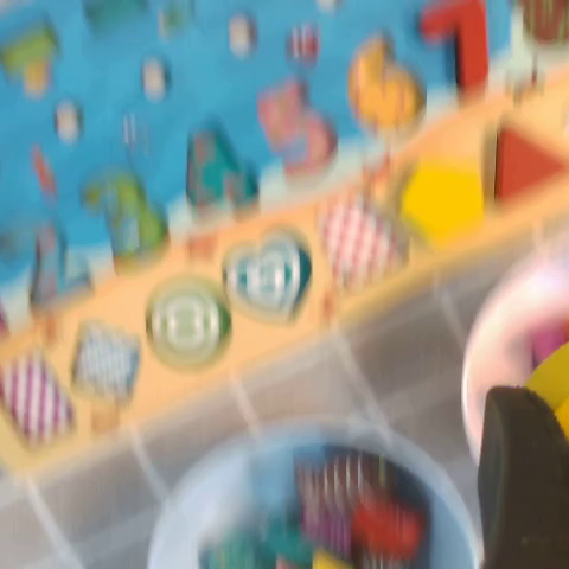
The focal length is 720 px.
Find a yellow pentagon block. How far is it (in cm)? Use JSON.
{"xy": [441, 196], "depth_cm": 29.5}
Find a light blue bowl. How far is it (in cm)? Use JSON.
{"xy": [244, 483], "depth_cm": 30.5}
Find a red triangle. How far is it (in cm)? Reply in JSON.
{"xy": [525, 165], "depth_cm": 29.7}
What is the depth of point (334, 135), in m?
0.30
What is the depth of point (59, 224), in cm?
31.2
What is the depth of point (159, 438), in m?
0.32
